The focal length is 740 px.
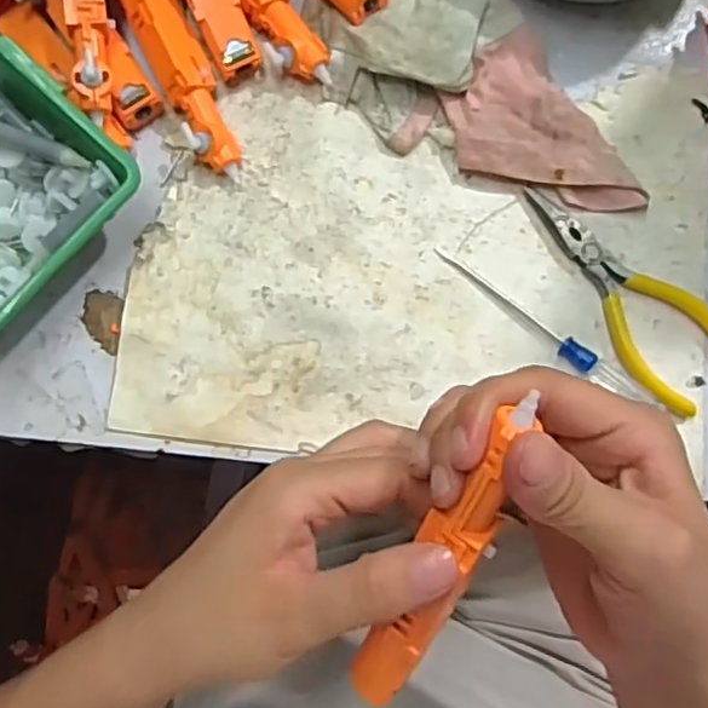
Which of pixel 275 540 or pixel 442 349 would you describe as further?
pixel 442 349

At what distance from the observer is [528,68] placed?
0.362 m

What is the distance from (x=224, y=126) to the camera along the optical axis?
1.187ft

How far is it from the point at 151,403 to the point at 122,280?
64 mm

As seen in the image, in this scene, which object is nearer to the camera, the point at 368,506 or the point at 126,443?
the point at 368,506

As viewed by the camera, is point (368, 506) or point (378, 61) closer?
point (368, 506)

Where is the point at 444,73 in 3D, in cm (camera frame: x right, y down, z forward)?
(4.3, -13.5, 35.2)

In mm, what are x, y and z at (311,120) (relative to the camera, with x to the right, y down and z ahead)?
(-22, -119, 371)

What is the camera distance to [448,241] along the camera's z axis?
36.5 cm

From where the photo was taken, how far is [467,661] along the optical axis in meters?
0.400

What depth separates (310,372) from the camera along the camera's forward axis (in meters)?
0.353

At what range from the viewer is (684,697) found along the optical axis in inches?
9.47

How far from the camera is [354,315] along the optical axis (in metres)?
0.357

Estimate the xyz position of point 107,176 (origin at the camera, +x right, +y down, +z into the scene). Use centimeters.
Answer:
(-11.3, -8.2, 33.1)

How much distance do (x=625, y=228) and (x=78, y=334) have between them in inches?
10.70

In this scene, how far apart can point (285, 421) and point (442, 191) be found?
13.8 cm

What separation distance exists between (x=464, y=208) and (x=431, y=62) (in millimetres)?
72

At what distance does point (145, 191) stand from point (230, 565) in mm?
204

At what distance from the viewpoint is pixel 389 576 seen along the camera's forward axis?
8.81 inches

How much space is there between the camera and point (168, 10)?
35.1cm

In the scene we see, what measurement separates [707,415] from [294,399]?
0.634 feet
